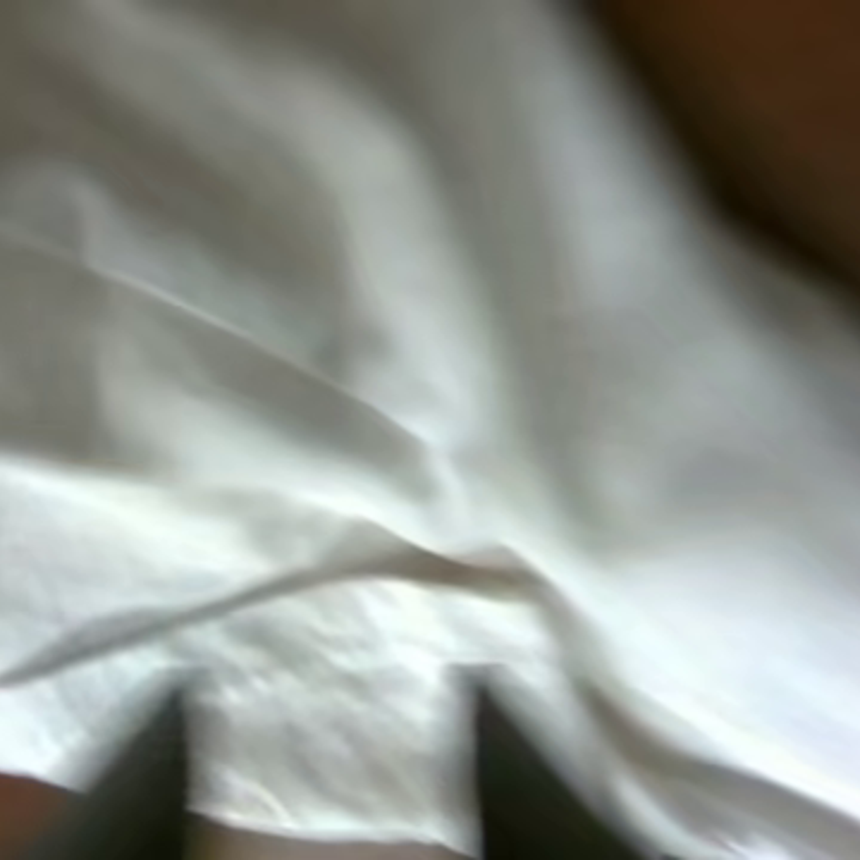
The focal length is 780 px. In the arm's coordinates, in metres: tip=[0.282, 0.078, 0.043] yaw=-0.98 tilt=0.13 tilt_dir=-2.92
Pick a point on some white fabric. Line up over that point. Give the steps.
White fabric: pixel (299, 323)
Spot straight below the gripper: (347, 447)
Error right in the picture ≈ -0.009 m
Error up in the picture ≈ 0.024 m
Picture right, in the arm's axes = (cos(yaw), sin(yaw)) = (cos(-0.98), sin(-0.98)) = (0.557, -0.830)
Picture up, in the arm's axes = (-sin(yaw), cos(yaw)) = (0.830, 0.557)
Move = error right × picture right + error up × picture up = -0.009 × (0.557, -0.830) + 0.024 × (0.830, 0.557) = (0.015, 0.021) m
Target = tip + move = (0.282, 0.078) + (0.015, 0.021) = (0.297, 0.099) m
Distance to move = √(0.015² + 0.021²) = 0.026 m
Lined up already (within 0.02 m)? 0.026 ≥ 0.02, so no
